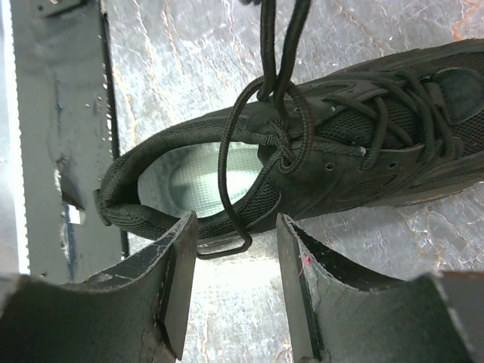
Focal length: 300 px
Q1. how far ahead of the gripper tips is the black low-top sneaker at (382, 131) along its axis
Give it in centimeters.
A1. approximately 2.1 cm

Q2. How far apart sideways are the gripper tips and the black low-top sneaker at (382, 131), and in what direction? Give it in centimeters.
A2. right: 6.5 cm

